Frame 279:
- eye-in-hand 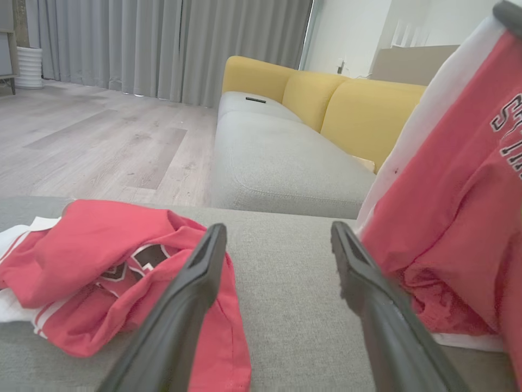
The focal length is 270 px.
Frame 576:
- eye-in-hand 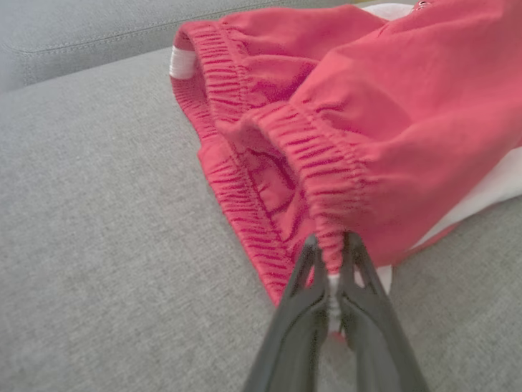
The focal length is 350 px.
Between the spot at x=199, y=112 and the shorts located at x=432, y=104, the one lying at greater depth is the spot at x=199, y=112.
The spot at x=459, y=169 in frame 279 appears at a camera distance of 0.206m.
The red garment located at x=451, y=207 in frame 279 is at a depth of 0.220m.
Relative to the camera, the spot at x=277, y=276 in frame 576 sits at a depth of 0.125m.
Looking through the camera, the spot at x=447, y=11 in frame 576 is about 0.166m away.
